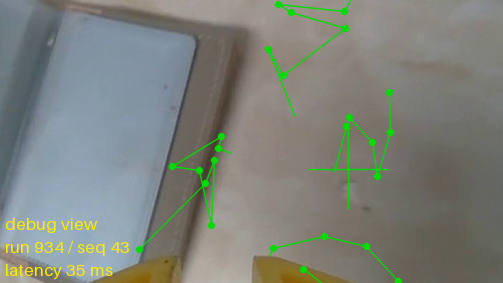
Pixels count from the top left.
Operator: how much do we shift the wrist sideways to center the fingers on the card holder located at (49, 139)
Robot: Maybe 6.2 cm left.
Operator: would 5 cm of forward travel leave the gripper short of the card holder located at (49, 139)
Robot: Yes
